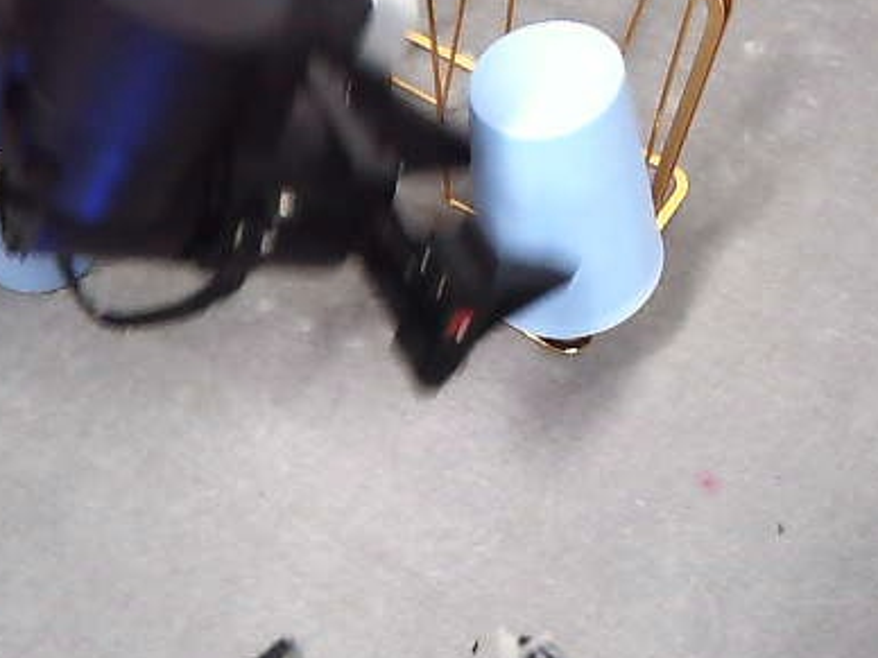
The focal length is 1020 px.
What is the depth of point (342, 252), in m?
0.335
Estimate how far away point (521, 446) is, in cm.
47.0
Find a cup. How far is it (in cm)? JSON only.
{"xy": [571, 166], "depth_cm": 36.6}
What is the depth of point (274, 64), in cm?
26.8
